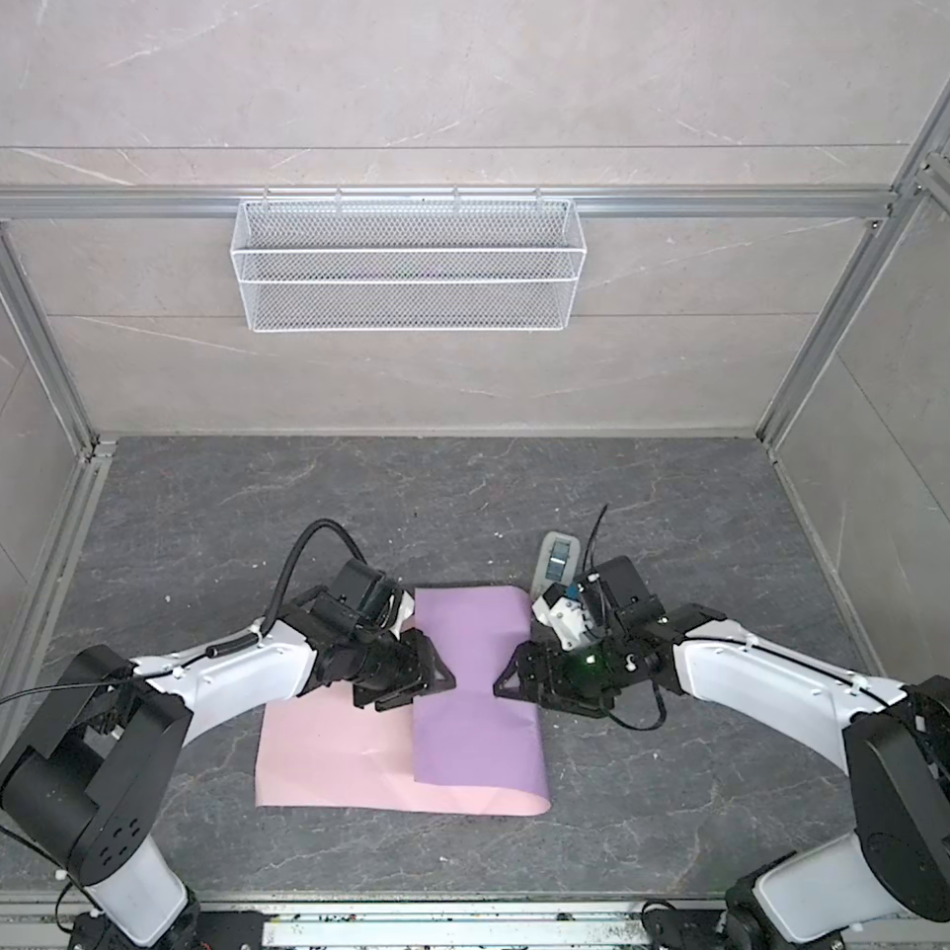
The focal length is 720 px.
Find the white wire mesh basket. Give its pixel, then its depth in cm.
(290, 277), 95.2 cm
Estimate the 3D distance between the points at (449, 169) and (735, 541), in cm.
68.3
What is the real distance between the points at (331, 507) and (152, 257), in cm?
44.4
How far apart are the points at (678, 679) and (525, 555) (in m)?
0.43
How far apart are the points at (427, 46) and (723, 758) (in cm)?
90.2
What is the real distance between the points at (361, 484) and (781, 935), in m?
0.78
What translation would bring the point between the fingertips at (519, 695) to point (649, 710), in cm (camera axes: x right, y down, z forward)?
10.8, -2.4, -14.2
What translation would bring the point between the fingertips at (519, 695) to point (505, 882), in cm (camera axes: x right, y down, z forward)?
-3.1, 18.4, -8.3
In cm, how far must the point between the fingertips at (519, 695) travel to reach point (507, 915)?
23.6
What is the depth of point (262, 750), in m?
0.89
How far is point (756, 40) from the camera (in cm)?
81.1
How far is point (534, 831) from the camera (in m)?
0.83
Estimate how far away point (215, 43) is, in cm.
79.9
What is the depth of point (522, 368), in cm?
116.6
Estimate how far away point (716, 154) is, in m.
0.90
